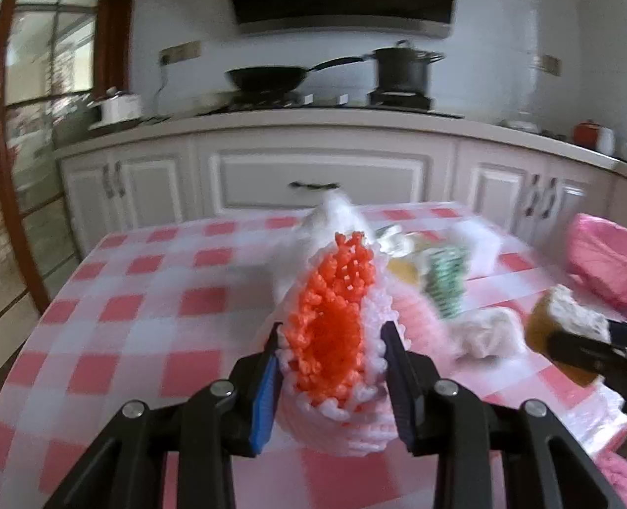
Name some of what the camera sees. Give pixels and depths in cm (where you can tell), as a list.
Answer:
- sponge (564,322): 12.9 cm
- pink bag (618,267)
- pink-and-orange foam fruit net (331,327)
- checked table (148,327): 29.6 cm
- white wad (485,337): 21.6 cm

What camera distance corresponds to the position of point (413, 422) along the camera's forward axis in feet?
0.21

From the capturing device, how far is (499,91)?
1.02 m

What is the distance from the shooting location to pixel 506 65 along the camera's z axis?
0.95 metres

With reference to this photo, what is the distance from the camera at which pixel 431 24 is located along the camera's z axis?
2.907 feet

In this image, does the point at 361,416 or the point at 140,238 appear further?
the point at 140,238

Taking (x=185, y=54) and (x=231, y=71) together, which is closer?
(x=231, y=71)

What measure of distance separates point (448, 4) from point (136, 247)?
1.28 meters

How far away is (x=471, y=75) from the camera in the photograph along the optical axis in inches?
40.10

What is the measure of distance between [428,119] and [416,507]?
2.453 feet

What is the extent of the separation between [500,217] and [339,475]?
2.688 feet

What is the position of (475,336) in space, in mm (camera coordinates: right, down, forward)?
(133, 68, 221)

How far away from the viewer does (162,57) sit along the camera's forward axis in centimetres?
119.9

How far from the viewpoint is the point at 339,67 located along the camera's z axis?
1.12 metres

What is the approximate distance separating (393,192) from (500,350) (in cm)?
62.6

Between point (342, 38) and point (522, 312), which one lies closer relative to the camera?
point (522, 312)

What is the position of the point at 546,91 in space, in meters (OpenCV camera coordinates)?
(1.056, -0.764, 0.944)

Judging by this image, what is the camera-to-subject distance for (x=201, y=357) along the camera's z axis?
0.858ft
